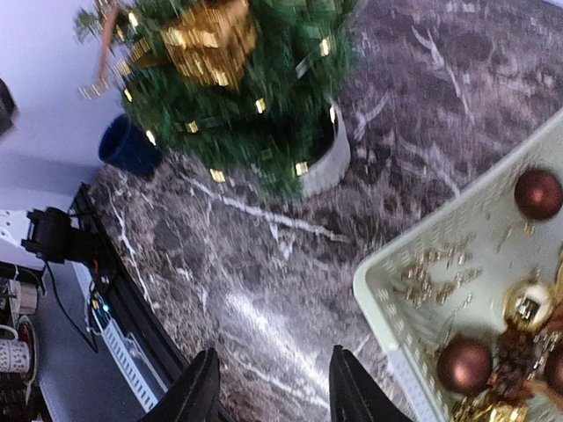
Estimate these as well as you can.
Question: The gold gift box at (x=209, y=43) is the target. Which way does the beige basket at (x=484, y=211) have to move in the image to reach it, right or left?
Answer: left

Question: Is the beige basket at (x=484, y=211) farther from the camera or closer to it than the gold gift box at (x=209, y=43)?
Answer: farther

Question: Regarding the picture, is the gold gift box at (x=209, y=43) down or up from the beige basket at (x=484, y=211)?
Answer: up

